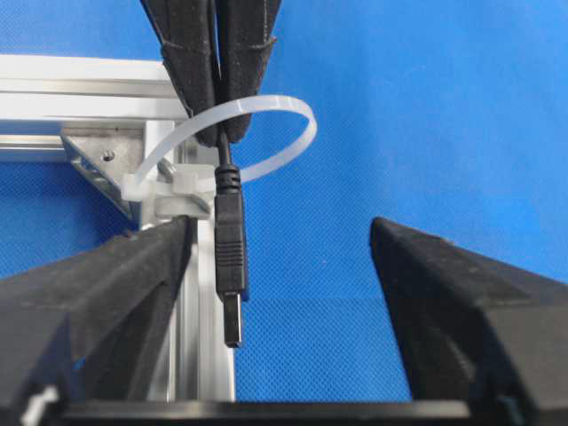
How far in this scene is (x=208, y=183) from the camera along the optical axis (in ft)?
0.624

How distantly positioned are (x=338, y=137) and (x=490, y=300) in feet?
0.559

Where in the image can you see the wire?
(229, 249)

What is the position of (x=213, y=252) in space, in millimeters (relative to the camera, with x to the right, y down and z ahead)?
(-20, 14, 188)

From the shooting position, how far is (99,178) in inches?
8.35

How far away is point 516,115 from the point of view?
0.274 metres

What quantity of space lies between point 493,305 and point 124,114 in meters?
0.158

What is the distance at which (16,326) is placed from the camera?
3.02 inches

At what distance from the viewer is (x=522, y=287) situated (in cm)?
9.2

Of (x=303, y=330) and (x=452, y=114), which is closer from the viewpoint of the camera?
(x=303, y=330)

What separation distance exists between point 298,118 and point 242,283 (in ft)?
0.415

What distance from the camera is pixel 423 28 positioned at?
294 millimetres

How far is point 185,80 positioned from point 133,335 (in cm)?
7.0

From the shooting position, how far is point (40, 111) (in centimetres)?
20.1

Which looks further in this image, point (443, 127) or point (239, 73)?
point (443, 127)

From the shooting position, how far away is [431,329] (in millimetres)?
122

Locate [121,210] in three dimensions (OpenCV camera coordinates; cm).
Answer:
(-5.7, 0.1, 21.0)

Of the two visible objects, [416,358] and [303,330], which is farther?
[303,330]
